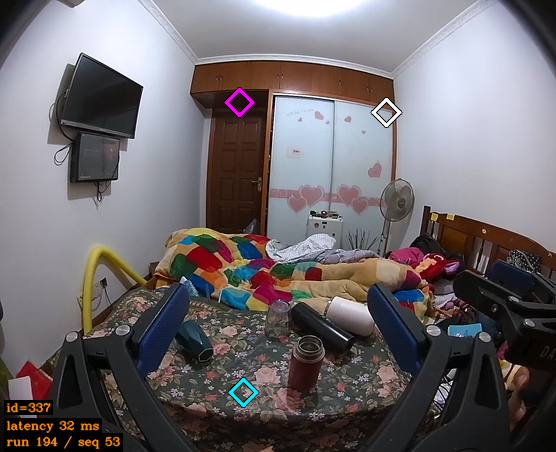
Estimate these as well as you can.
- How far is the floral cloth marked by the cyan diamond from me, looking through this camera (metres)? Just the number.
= 0.33
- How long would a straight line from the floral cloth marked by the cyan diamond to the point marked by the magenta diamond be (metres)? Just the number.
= 3.11
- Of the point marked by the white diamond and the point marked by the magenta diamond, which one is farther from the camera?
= point marked by the magenta diamond
